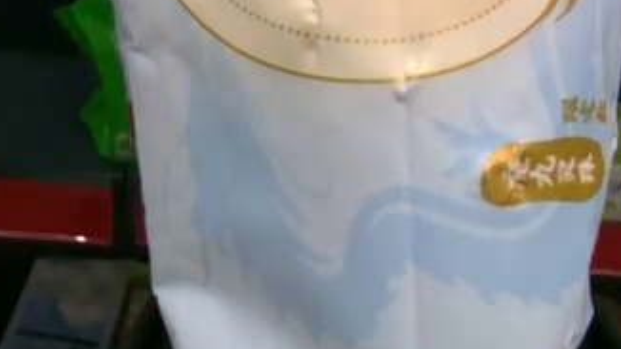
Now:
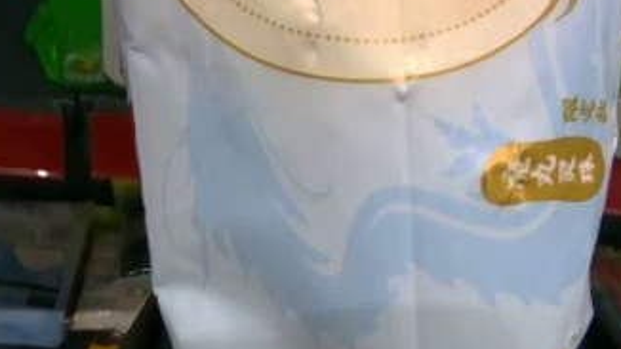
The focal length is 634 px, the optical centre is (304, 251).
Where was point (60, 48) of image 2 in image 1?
[111, 128]
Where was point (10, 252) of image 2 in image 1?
[54, 307]
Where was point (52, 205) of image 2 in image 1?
[94, 262]
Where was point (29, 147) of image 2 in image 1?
[80, 216]
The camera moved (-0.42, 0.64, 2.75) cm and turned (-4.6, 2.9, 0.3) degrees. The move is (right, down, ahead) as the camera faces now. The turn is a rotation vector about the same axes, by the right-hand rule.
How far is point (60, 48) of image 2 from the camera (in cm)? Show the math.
Match in image 1: (111, 128)
Lens distortion: small
Corrected for the turn = (111, 128) rotated by (4.6, -2.9, -0.3) degrees = (70, 73)
Parallax in y = 73 - 48 = 25 px
Pixels from centre = 73 - 251 = -178 px
Depth = (focal length · move down - pixels from centre · move ahead) / parallax = (634 · 0.64 - (-178) · 2.75) / 25 = (405.76 - (-489.5)) / 25 = 895.26 / 25 = 35.8 cm
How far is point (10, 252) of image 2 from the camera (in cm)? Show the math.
Match in image 1: (54, 307)
Lens distortion: small
Corrected for the turn = (54, 307) rotated by (4.6, -2.9, -0.3) degrees = (17, 258)
Parallax in x = 17 - 10 = 7 px, too small to triangulate
Depth by eye ≈ 72.2 cm
